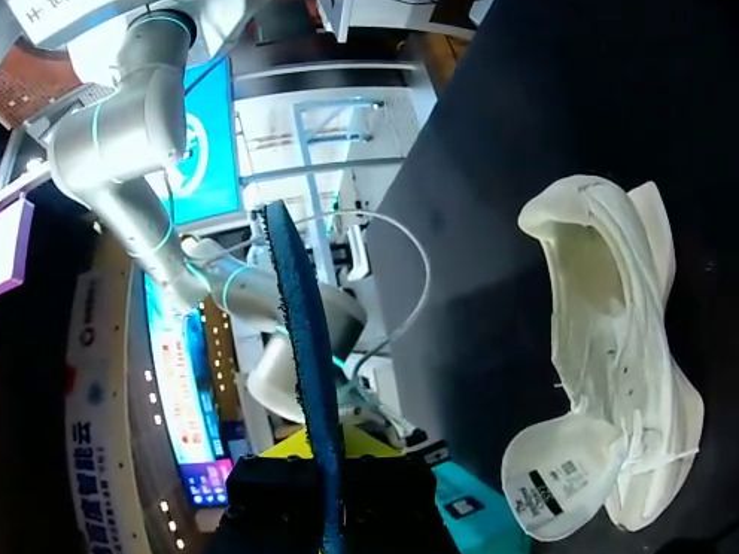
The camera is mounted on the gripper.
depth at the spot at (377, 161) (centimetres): 163.9
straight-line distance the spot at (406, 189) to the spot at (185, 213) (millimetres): 1170
